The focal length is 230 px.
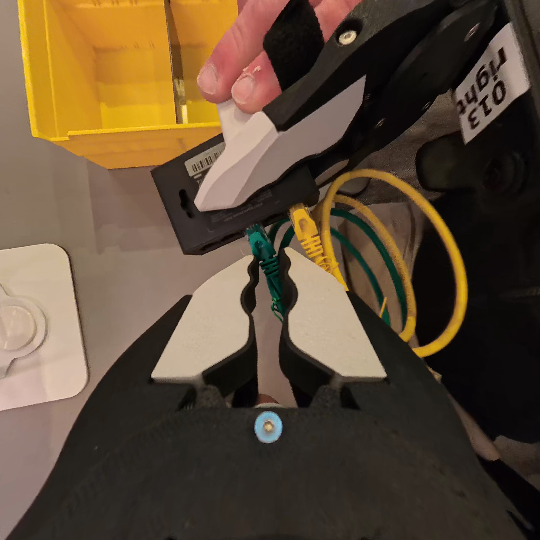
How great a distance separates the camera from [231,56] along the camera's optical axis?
9.9cm

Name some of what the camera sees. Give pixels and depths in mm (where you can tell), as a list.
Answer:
- yellow cord [304, 231]
- green cord [267, 257]
- black switch [233, 210]: 122 mm
- yellow bin [87, 87]: 321 mm
- grey table [122, 204]: 342 mm

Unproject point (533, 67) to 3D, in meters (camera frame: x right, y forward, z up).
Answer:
(0.102, 0.088, 0.078)

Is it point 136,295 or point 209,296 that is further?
point 136,295

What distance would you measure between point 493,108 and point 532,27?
26 mm

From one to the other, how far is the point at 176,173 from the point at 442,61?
13.7 cm

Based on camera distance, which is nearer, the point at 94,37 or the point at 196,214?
the point at 196,214

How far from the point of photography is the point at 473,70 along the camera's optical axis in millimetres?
111

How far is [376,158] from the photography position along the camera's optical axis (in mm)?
1092

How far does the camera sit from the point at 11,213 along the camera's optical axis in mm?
333

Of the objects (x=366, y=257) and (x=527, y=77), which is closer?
(x=527, y=77)

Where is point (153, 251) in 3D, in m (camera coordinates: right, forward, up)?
(-0.177, 0.344, 0.029)

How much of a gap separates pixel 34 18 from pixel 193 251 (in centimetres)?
36.6

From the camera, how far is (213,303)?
0.087 metres

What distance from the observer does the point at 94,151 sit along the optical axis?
284 millimetres

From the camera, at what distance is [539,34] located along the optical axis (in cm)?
8.7

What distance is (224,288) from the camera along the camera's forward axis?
0.311ft
